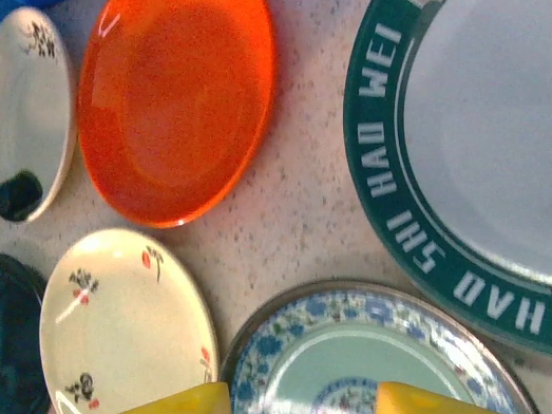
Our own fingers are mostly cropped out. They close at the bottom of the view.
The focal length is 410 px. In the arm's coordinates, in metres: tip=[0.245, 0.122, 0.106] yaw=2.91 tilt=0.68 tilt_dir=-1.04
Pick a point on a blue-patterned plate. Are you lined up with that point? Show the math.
Blue-patterned plate: at (358, 352)
Going straight down, the gripper lands at: (408, 335)
Gap right in the picture ≈ -0.024 m
Gap up in the picture ≈ -0.011 m
Picture right, in the arm's axes = (cos(yaw), sin(yaw)) = (cos(2.91), sin(2.91)) = (-0.973, 0.230)
Picture up, in the arm's axes = (-sin(yaw), cos(yaw)) = (-0.230, -0.973)
Move = gap right × picture right + gap up × picture up = -0.024 × (-0.973, 0.230) + (-0.011) × (-0.230, -0.973) = (0.026, 0.005) m
Goal = tip + move = (0.245, 0.122) + (0.026, 0.005) = (0.271, 0.127) m
Distance to move = √(0.026² + 0.005²) = 0.026 m
Lined up (within 0.02 m)? 0.026 ≥ 0.02, so no
